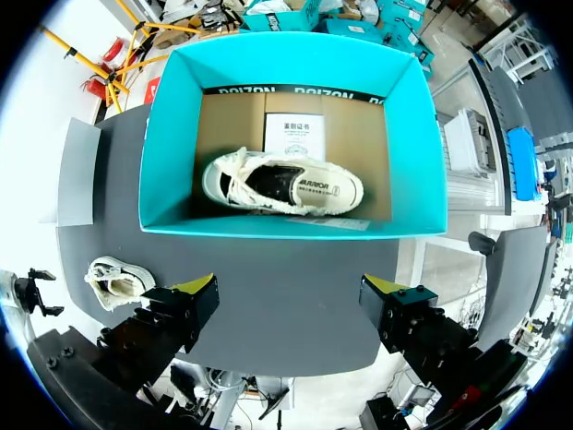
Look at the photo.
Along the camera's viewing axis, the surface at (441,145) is 19.3 centimeters out.
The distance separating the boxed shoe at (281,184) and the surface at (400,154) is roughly 22.6 centimeters.
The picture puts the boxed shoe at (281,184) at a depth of 26.8 centimeters.
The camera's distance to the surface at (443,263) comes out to 99.6 centimeters.
